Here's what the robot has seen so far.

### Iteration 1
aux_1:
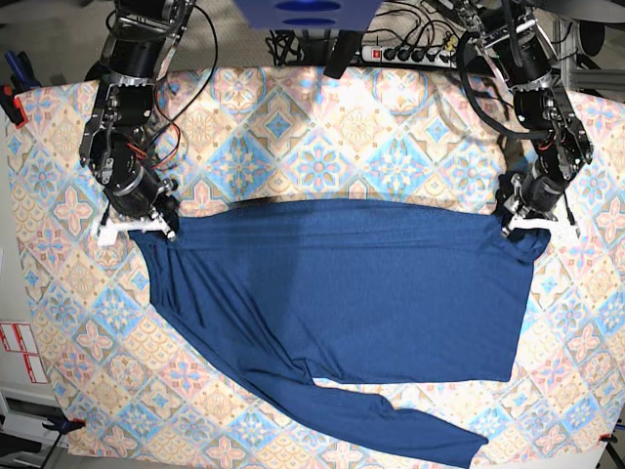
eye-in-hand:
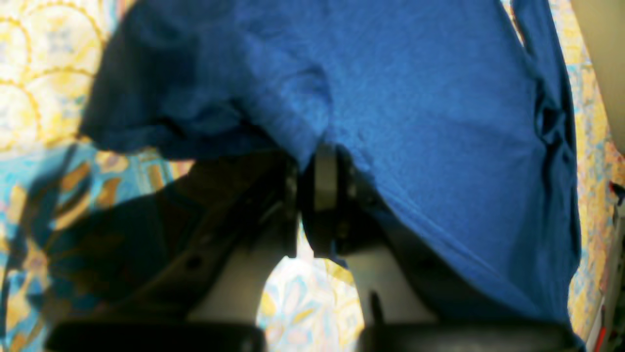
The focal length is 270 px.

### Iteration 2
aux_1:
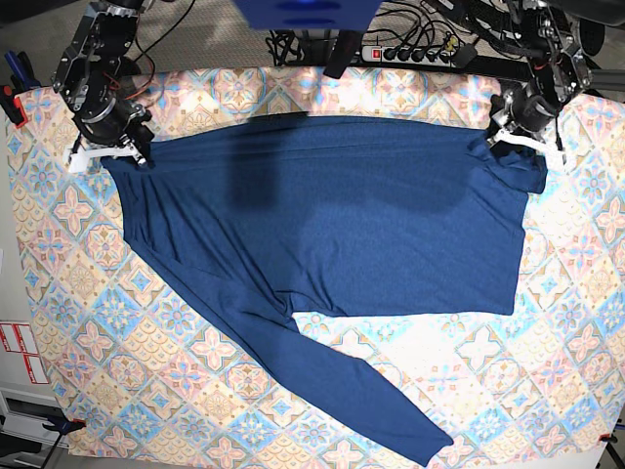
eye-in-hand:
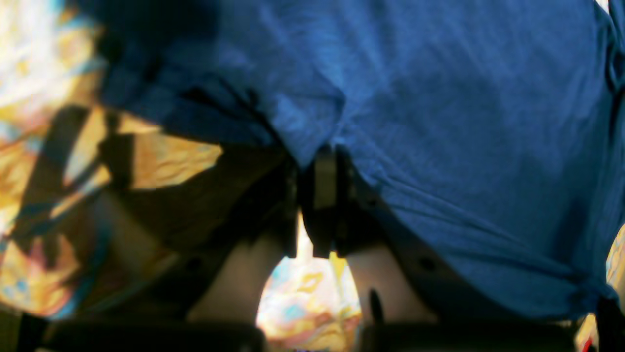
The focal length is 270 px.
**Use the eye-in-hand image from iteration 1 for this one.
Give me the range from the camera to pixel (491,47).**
Close to 239 mm.

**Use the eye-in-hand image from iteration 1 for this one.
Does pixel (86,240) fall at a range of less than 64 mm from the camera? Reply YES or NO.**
NO

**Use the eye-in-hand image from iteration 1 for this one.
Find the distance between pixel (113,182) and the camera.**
Looks like 117 mm.

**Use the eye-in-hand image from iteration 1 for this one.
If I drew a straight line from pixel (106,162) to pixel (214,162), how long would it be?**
I get 44 mm.

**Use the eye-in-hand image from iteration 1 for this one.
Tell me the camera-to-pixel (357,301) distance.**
Around 192 mm.

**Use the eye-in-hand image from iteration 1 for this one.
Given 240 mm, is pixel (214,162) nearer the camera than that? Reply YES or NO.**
YES

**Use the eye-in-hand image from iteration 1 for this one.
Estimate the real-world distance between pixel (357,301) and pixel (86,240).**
Somewhere around 163 mm.

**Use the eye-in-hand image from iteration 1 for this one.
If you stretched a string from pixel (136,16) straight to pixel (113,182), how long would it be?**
Roughly 71 mm in a straight line.

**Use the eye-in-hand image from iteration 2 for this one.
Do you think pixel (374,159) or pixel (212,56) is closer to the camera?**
That's pixel (212,56).

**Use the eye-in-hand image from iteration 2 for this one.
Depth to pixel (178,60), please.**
Looks like 104 mm.

